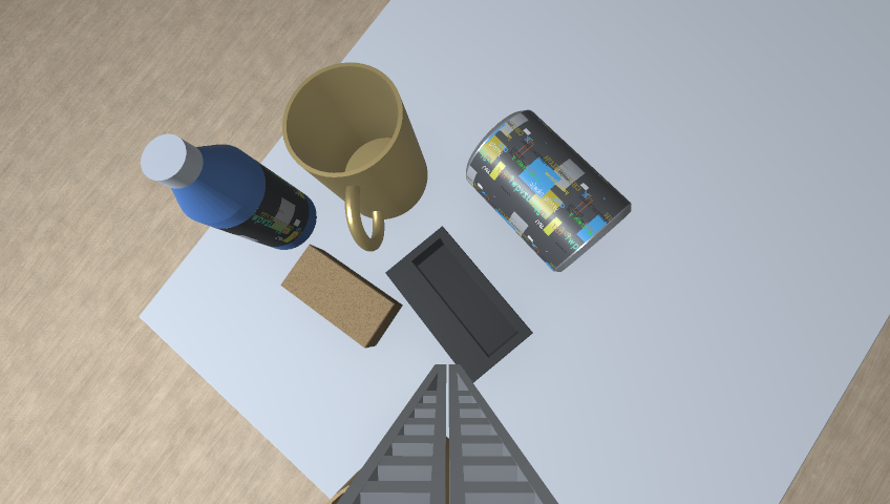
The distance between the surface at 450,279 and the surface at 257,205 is 152 mm.
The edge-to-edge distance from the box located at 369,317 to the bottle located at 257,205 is 21 mm.
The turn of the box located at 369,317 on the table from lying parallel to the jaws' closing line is 34°.
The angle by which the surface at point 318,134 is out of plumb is 0°.
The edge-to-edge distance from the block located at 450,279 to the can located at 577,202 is 42 mm.
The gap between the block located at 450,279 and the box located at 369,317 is 13 mm.
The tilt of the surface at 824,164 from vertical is 90°.
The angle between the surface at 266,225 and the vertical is 0°.
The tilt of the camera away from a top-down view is 13°.
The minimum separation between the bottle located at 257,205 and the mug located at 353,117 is 30 mm.
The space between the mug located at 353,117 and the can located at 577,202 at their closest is 39 mm.
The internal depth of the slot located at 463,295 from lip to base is 23 mm.
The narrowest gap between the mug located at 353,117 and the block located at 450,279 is 23 mm.
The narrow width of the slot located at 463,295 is 27 mm.
